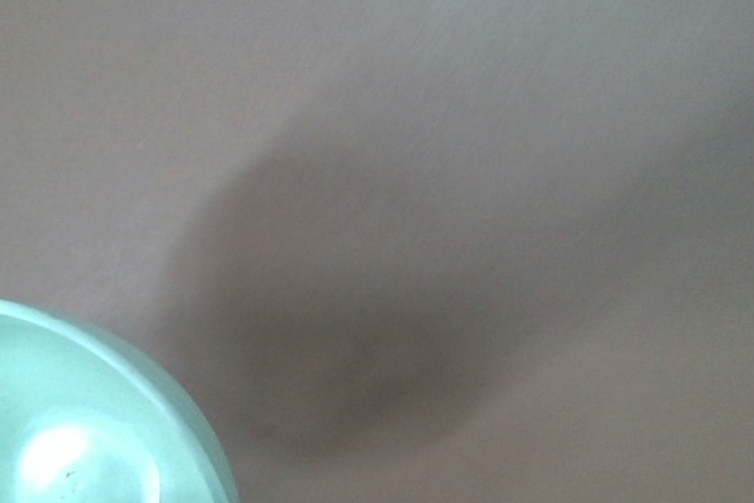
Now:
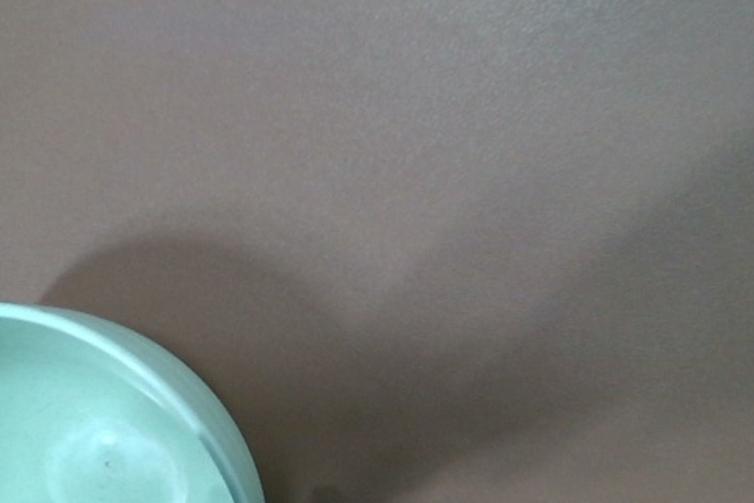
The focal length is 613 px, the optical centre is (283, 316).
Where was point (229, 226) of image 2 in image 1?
hidden
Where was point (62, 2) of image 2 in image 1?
out of view
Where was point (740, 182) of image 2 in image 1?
[380, 436]
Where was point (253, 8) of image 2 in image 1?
[108, 289]
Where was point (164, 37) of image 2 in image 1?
[51, 294]
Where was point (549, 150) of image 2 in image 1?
[279, 402]
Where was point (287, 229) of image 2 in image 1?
hidden
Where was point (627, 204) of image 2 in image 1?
[320, 438]
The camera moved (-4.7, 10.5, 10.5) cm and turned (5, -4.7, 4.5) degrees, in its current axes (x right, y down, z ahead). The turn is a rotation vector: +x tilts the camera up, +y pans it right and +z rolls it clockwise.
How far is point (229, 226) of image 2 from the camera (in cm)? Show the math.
Match in image 1: hidden, so can't triangulate
Depth ≈ 18.7 cm
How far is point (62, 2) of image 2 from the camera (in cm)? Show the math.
Match in image 1: out of view, so can't triangulate
Depth ≈ 18.7 cm
